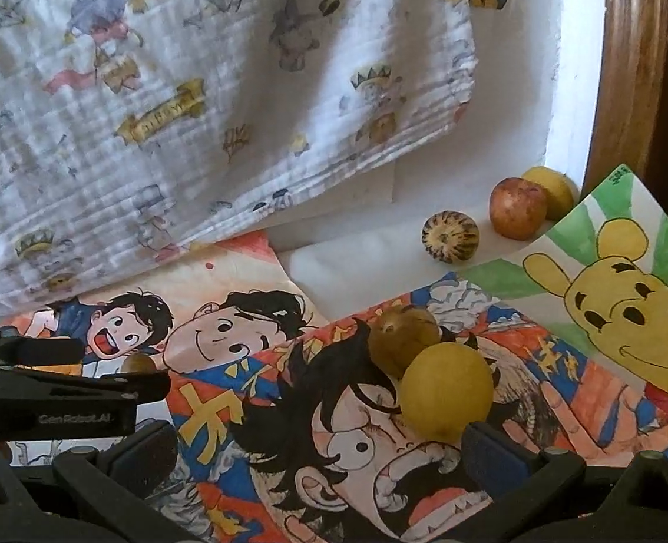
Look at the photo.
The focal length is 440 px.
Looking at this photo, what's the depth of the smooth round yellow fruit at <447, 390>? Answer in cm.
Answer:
Roughly 22.8 centimeters from the viewpoint.
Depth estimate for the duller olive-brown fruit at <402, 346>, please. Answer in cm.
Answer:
27.3 centimeters.
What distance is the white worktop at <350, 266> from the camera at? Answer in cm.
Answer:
Maybe 40.4 centimeters.
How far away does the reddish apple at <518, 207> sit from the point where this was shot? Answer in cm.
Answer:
I'd estimate 41.2 centimeters.
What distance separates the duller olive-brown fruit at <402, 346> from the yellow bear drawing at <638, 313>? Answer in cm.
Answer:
Around 24.1 centimeters, point to point.
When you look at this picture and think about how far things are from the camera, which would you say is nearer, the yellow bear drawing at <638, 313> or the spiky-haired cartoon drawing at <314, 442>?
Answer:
The spiky-haired cartoon drawing is in front.
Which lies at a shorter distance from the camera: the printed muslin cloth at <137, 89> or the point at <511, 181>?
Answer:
The printed muslin cloth at <137, 89> is nearer.
